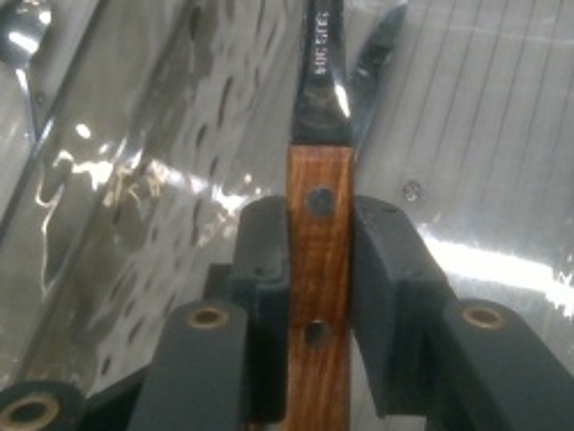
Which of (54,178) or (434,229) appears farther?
(434,229)

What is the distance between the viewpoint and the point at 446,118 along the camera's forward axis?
202mm

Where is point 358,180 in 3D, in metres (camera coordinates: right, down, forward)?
(0.028, -0.014, 0.200)

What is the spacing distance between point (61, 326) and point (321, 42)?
0.099 meters

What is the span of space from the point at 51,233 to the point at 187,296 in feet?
0.208

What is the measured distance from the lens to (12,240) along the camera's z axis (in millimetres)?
136

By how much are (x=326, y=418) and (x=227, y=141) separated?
13.2cm

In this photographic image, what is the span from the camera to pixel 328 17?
84 mm

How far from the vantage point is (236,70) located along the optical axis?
0.615 feet

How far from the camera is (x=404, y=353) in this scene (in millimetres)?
73

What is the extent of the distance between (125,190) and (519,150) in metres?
0.146

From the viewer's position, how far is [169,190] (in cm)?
16.5

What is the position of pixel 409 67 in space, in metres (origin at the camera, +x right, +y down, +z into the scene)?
(0.051, -0.062, 0.210)

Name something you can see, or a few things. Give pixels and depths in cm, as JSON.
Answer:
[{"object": "wooden-handled steel knife", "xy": [321, 238], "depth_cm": 8.7}]

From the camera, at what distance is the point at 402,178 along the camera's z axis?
0.649 ft

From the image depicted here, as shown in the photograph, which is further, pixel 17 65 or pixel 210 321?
pixel 17 65

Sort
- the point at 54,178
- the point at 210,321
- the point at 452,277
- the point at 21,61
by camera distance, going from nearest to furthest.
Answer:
the point at 210,321 → the point at 54,178 → the point at 452,277 → the point at 21,61

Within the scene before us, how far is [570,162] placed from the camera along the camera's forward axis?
0.190m
